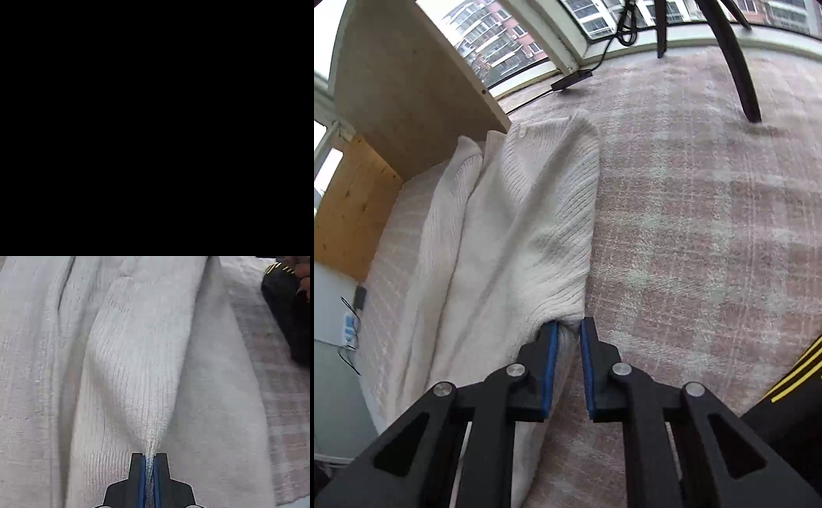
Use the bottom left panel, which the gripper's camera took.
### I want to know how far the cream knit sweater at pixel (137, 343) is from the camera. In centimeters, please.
About 18.8 centimeters.

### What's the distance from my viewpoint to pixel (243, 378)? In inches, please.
10.6 inches from the camera.

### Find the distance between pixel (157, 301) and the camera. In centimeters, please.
Pixel (157, 301) sits about 21.8 centimeters away.

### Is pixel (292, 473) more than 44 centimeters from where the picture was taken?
No.

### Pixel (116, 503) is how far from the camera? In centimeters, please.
The depth is 8.5 centimeters.

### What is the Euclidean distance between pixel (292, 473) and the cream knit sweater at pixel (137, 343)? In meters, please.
About 0.204 meters.

